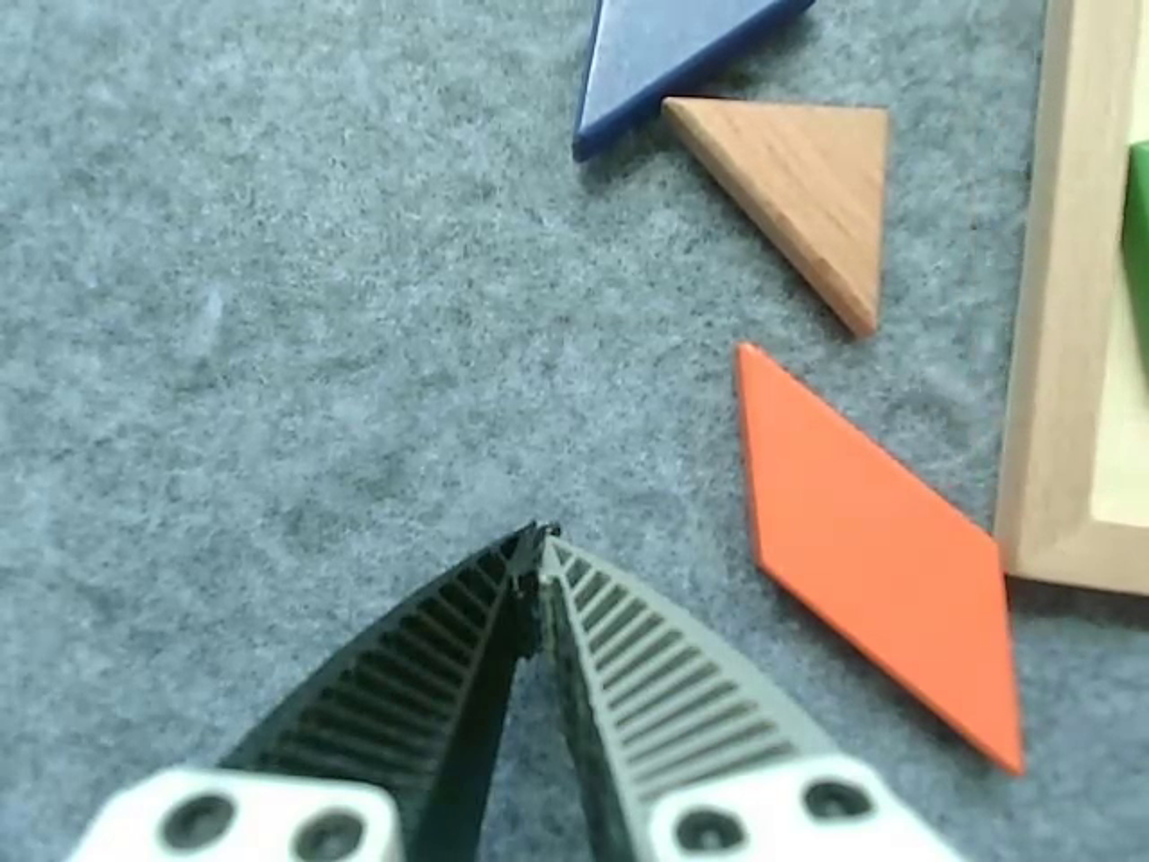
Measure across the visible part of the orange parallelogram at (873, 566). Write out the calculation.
Actual span ≈ 2.5 cm
Opposite edges: (826, 624), (935, 493)
Span in the image = √((935 - 826)² + (624 - 493)²) = 170 px
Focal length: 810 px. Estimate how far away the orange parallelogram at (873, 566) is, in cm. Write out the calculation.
Distance = focal length · actual span / span in the image = 810 · 2.5 / 170 = 11.9 cm
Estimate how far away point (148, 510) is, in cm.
13.5
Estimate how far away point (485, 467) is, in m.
0.13
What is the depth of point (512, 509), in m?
0.13
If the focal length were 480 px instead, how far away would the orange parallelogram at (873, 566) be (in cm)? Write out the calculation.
Distance = focal length · actual span / span in the image = 480 · 2.5 / 170 = 7.1 cm
